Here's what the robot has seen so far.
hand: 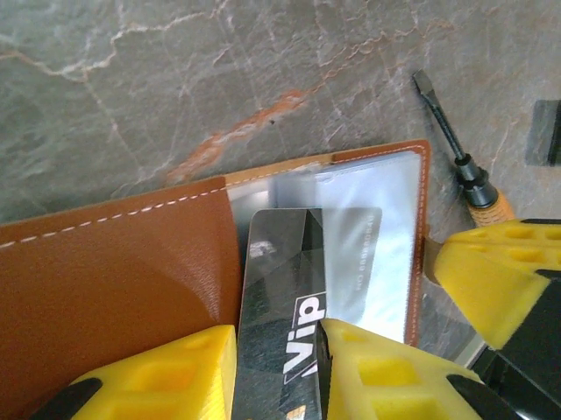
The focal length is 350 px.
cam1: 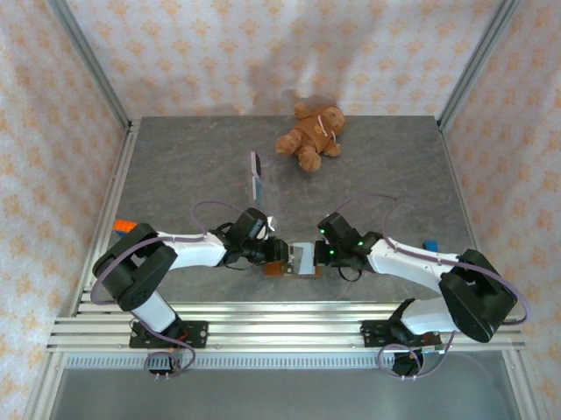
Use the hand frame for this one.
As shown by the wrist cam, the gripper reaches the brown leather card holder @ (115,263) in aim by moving up.
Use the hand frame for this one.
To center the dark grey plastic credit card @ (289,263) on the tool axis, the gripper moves 2 millimetres right and 17 millimetres up.
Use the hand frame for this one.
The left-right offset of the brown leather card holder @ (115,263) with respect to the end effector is 34 millimetres left.
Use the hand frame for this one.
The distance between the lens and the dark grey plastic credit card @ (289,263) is 95 millimetres.
